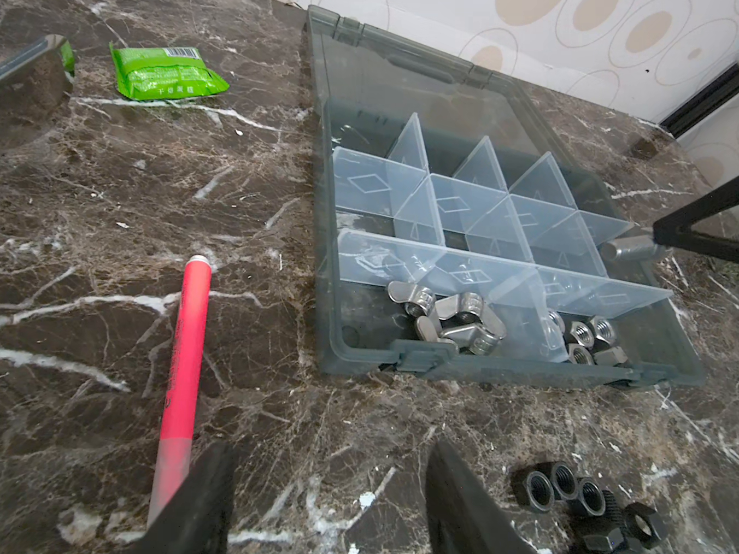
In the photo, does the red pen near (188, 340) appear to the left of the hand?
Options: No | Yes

Yes

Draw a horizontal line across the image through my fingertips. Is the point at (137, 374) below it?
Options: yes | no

no

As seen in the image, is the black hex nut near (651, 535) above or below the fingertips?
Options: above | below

below

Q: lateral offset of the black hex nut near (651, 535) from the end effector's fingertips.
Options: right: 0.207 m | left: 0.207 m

right: 0.207 m

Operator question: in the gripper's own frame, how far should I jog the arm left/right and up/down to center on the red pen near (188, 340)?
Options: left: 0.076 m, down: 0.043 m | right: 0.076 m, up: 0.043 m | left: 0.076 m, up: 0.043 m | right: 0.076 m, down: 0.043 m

left: 0.076 m, down: 0.043 m

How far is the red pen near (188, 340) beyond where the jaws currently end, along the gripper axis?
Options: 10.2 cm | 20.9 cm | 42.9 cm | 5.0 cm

10.2 cm

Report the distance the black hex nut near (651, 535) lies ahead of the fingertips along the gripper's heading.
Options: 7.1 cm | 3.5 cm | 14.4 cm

7.1 cm

